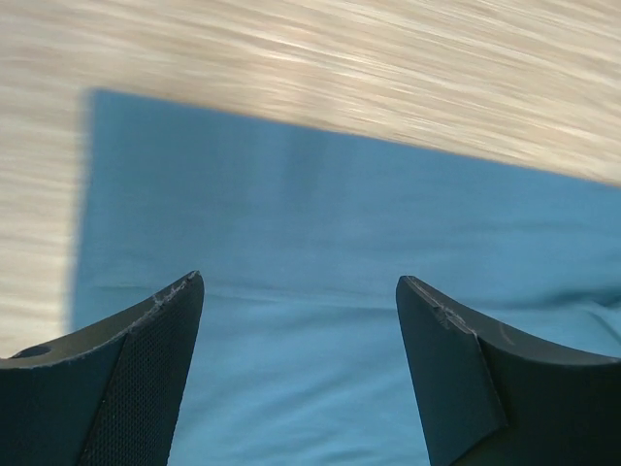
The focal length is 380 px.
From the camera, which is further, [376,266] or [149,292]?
[376,266]

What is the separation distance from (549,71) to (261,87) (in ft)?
0.73

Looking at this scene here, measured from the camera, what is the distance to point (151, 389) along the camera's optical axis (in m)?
0.10

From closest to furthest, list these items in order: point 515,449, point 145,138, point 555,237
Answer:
point 515,449 → point 145,138 → point 555,237

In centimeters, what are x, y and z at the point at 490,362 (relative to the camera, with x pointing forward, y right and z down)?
(7.7, 3.6, 2.6)

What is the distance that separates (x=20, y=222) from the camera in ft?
0.83

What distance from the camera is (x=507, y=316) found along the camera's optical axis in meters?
0.31

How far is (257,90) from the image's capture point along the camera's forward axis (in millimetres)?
263

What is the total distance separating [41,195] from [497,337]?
0.930ft

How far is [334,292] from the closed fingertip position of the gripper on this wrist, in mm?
146

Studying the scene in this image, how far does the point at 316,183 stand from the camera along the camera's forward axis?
0.910 feet

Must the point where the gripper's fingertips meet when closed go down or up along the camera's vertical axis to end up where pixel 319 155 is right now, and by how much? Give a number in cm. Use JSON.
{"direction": "up", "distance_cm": 7.5}

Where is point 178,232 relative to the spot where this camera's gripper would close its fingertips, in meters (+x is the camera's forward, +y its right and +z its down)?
(0.119, -0.091, -0.020)

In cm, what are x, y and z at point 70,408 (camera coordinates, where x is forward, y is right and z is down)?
(6.3, -4.0, 2.9)

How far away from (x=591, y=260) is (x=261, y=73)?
30.7 cm

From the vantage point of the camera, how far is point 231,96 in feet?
0.86

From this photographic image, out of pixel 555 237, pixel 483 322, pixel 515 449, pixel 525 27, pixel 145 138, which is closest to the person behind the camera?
pixel 515 449

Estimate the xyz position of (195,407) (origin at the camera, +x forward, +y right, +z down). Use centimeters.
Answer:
(28.8, -8.8, 13.1)

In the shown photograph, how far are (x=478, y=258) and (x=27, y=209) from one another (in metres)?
0.33

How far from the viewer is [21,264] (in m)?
0.26

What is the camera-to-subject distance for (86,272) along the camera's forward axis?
264 mm

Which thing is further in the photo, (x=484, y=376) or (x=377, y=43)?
(x=377, y=43)

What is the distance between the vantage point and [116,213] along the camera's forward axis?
0.26 meters

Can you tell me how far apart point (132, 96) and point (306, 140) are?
0.12 m

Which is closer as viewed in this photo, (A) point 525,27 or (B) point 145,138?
(B) point 145,138

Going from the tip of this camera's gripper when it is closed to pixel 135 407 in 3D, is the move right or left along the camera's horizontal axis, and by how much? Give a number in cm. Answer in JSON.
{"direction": "left", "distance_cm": 3.7}

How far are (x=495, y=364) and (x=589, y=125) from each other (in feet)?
1.04
